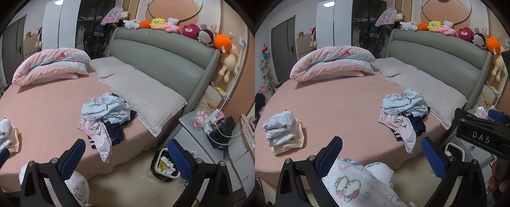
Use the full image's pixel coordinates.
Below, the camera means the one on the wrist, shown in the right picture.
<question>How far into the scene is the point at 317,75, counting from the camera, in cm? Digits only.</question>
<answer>77</answer>
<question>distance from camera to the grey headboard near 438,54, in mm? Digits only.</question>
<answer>763</answer>
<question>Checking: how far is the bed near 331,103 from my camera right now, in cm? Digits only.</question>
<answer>62</answer>
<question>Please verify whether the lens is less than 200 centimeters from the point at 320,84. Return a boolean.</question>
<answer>true</answer>
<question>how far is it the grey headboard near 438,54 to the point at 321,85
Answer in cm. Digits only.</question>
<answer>120</answer>
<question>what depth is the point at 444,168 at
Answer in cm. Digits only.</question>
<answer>6</answer>
